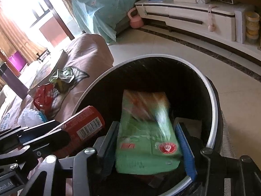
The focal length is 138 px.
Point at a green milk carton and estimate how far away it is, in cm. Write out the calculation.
Position in the image: (148, 135)
Edge pixels: (118, 131), (175, 135)
Span in pixels = sqrt((175 - 118)^2 + (135 - 131)^2) = 57 px
Physical span ≈ 4.3 cm
Depth = focal length * physical span / span in pixels = 138 * 4.3 / 57 = 10.4 cm
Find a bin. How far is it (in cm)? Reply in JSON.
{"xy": [213, 101], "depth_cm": 11.7}
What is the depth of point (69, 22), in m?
1.941
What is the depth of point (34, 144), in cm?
8.9
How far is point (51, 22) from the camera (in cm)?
253.3
